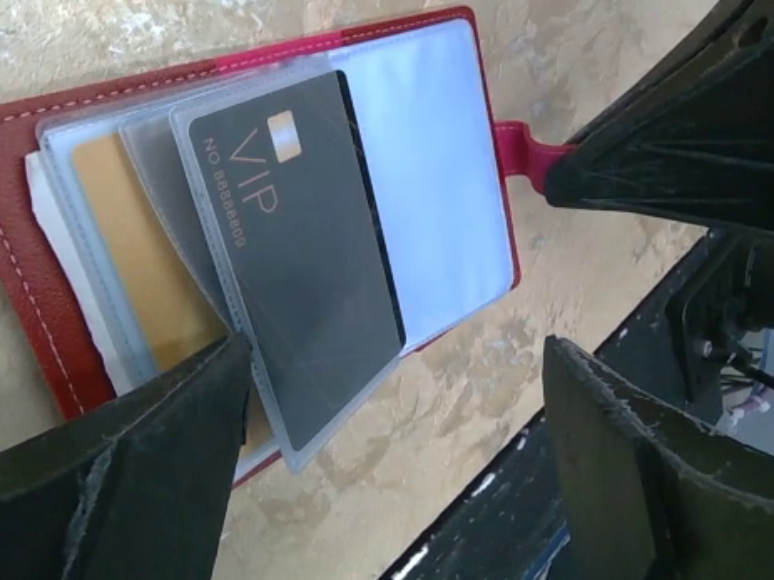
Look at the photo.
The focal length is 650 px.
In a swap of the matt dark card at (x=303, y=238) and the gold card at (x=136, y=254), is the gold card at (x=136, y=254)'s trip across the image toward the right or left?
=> right
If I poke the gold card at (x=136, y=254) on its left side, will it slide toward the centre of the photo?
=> yes
